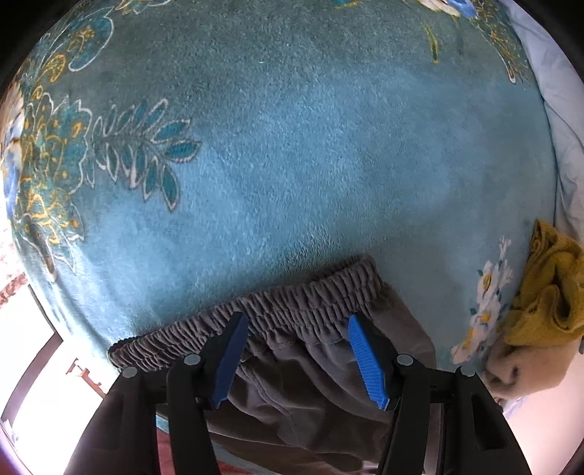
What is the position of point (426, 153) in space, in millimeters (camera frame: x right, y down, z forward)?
(75, -56, 101)

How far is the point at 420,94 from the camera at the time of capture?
0.290ft

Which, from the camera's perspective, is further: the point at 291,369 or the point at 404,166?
the point at 291,369

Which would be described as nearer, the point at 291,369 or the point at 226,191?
the point at 226,191

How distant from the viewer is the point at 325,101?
0.088 meters

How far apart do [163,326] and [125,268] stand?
45 mm

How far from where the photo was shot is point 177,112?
0.268 ft

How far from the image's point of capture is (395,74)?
0.084 meters

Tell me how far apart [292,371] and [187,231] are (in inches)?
4.44

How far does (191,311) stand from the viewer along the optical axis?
12.2 cm

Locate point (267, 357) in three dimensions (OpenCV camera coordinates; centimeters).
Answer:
(-1.7, 6.9, 13.6)

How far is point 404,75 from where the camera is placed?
84 millimetres

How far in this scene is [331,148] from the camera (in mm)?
97

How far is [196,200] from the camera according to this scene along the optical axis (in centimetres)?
9.9

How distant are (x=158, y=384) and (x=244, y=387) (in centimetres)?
9.6

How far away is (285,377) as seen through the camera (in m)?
0.140

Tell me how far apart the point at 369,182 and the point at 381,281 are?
0.183 feet

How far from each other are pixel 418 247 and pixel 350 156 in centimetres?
6.8

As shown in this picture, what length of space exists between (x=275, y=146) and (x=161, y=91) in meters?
0.068

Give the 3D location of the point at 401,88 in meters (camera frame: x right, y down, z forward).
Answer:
(0.059, -0.090, 0.087)
